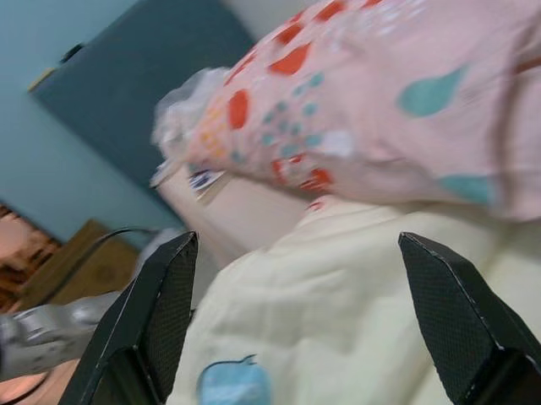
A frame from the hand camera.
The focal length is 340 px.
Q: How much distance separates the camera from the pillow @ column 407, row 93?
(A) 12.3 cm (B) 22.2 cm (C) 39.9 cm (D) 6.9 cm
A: (B)
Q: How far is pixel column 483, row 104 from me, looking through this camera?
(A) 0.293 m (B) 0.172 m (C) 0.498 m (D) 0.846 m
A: (B)
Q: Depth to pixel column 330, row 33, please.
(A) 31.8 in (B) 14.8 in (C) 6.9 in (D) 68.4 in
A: (B)
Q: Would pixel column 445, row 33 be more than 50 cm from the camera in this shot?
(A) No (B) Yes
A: (A)
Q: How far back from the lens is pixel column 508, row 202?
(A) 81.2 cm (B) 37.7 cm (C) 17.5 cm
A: (C)
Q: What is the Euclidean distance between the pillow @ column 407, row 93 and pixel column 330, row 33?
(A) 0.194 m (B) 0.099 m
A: (A)
